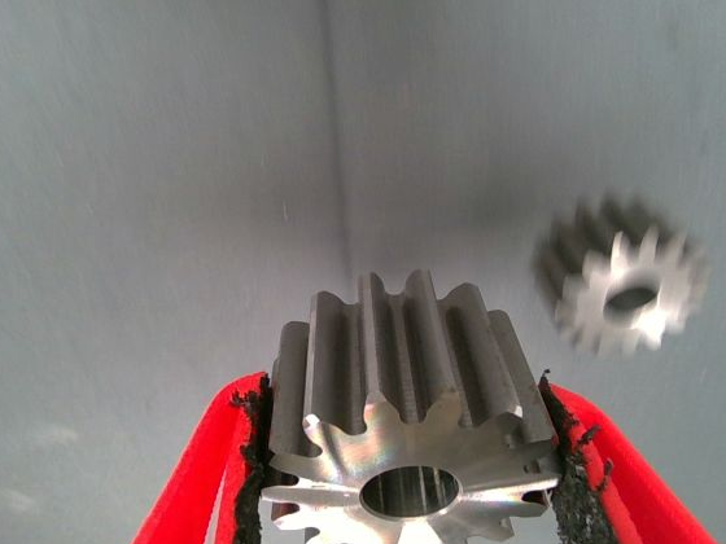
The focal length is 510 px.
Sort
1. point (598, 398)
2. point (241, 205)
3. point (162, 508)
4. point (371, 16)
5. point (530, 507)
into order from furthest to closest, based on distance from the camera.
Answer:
point (598, 398), point (241, 205), point (371, 16), point (530, 507), point (162, 508)

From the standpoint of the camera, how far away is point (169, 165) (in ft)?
0.469

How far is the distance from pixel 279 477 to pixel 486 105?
0.110 meters

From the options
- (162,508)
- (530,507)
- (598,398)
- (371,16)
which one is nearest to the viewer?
(162,508)

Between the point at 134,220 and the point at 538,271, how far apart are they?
0.425 ft

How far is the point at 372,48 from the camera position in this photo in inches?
5.10

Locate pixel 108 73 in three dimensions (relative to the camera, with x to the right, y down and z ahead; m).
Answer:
(-0.065, -0.051, 0.128)

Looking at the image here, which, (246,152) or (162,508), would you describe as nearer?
(162,508)

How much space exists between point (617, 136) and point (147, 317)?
0.162 meters

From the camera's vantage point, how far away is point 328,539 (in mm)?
89

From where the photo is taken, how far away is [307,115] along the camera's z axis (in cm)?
13.8

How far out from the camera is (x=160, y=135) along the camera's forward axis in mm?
138

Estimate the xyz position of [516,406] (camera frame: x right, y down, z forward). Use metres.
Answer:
(0.022, 0.020, 0.074)

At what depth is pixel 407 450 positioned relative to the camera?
76mm

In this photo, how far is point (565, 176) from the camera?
0.154 m

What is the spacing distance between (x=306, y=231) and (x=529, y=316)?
0.089 m

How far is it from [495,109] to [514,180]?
23 mm

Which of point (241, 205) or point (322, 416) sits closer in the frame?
point (322, 416)

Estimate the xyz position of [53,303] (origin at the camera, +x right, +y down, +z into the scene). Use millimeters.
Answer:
(-105, 11, 169)

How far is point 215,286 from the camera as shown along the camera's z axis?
0.169m

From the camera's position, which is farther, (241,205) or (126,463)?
(126,463)

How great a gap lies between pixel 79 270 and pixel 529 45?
150 millimetres

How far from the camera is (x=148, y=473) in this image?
228 millimetres
